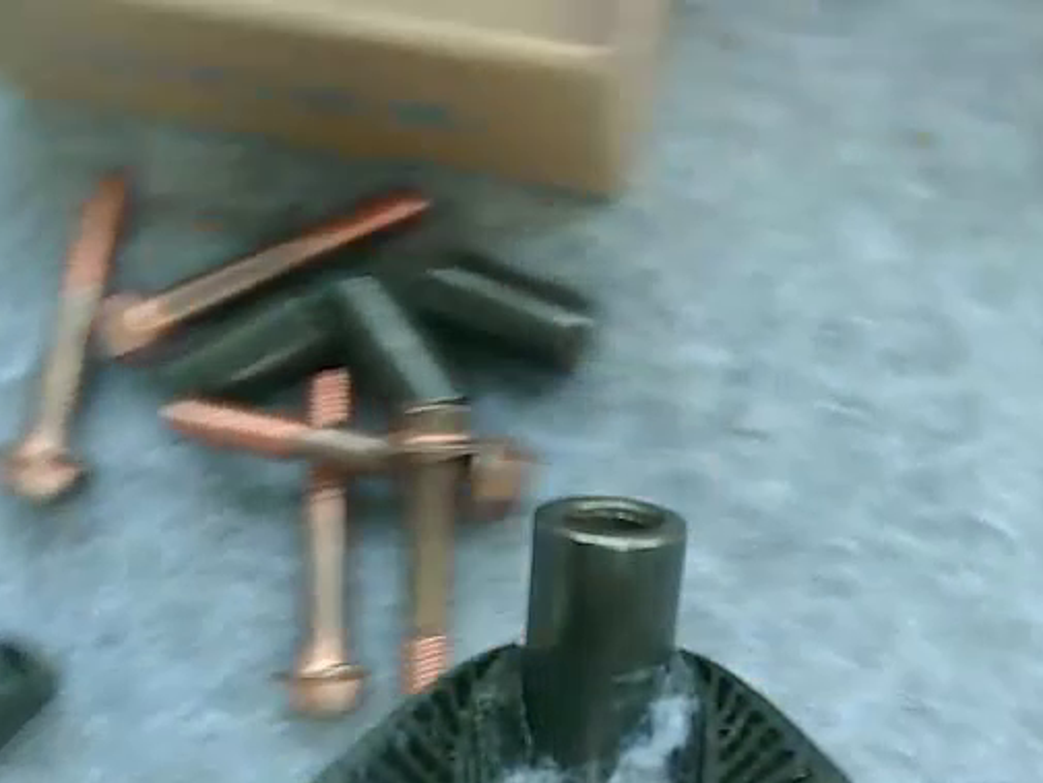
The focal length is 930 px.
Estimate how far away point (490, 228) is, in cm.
21.1
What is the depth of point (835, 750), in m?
0.20
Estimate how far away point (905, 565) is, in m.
0.20
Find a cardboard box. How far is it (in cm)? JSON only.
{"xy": [529, 91], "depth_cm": 16.6}
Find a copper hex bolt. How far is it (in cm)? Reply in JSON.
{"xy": [135, 325], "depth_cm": 20.1}
